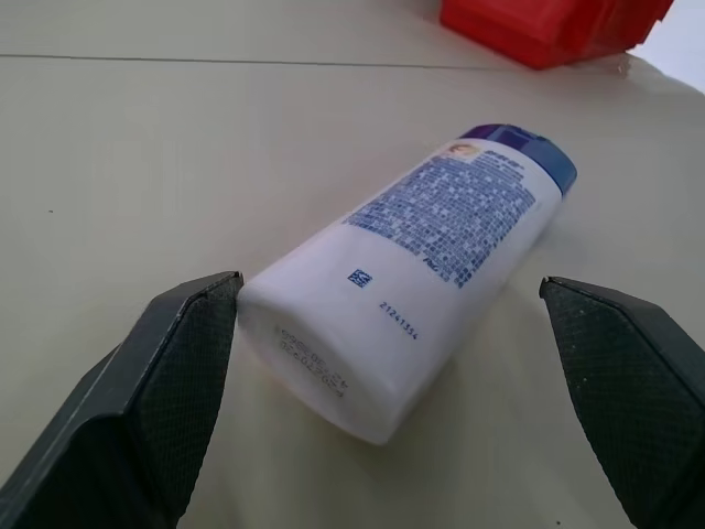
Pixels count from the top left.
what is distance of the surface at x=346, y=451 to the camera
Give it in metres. It's 0.099 metres away.
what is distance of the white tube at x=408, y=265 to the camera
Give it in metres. It's 0.099 metres away.
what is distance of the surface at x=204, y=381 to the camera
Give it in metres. It's 0.076 metres away.
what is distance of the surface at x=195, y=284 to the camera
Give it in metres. It's 0.087 metres away.
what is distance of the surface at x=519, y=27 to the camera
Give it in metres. It's 0.301 metres away.
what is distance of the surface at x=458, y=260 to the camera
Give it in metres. It's 0.107 metres away.
